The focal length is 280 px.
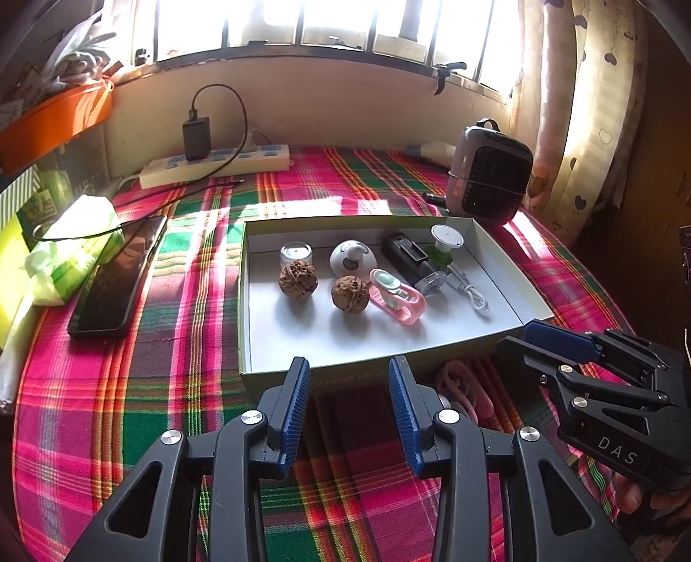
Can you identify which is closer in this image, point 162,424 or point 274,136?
point 162,424

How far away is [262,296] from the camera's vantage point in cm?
20.9

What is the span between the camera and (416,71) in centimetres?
44.3

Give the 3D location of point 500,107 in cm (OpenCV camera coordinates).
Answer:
(39.6, -45.3, 52.3)

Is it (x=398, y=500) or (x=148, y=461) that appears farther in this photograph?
(x=398, y=500)

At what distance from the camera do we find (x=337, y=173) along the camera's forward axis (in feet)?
1.376

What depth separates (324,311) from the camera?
0.206 m

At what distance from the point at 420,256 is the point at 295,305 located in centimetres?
11.6

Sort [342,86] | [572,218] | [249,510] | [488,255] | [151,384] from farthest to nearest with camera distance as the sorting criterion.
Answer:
[572,218] → [342,86] → [488,255] → [151,384] → [249,510]

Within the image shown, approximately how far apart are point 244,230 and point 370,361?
0.148 metres

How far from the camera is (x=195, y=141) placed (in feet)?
1.131

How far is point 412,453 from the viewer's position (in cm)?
6.7

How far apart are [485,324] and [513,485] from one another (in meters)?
0.183

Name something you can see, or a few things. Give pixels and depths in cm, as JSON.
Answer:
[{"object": "power strip", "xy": [215, 162], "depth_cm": 36.3}, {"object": "phone", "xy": [119, 281], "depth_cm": 19.5}]

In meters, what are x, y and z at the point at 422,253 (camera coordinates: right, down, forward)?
(0.069, -0.025, 0.240)

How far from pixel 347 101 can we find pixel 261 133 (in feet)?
0.592

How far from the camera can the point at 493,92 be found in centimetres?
50.2

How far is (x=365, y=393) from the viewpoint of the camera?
0.536ft
